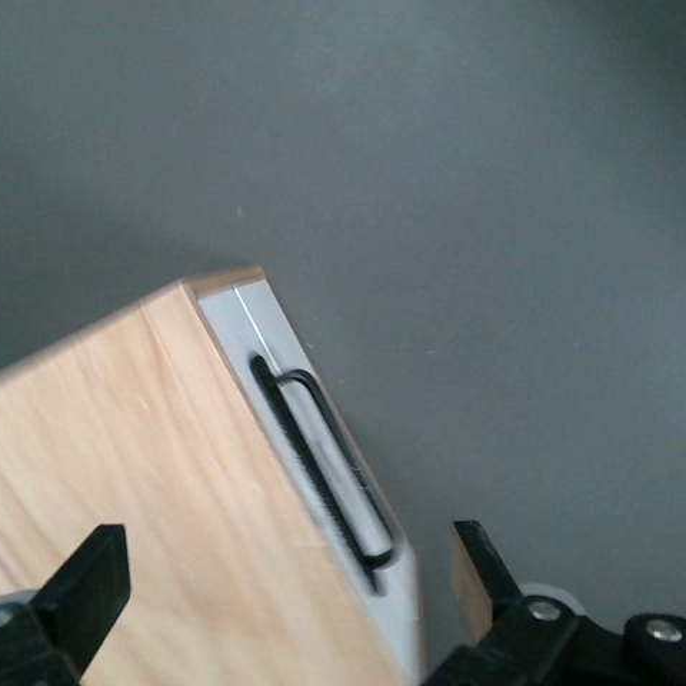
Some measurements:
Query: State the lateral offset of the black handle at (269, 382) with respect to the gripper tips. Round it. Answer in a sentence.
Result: Compared with the fingertips, the black handle at (269, 382) sits off to the side by 3 cm left.
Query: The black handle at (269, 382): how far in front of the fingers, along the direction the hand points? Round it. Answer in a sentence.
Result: The remaining forward travel before the fingers are even with the black handle at (269, 382) is 23 cm.
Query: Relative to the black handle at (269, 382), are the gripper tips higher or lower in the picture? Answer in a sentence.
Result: The gripper tips are lower in the picture.
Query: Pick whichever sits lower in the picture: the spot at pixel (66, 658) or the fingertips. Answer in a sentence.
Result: In the picture, the spot at pixel (66, 658) appears lower than the fingertips.
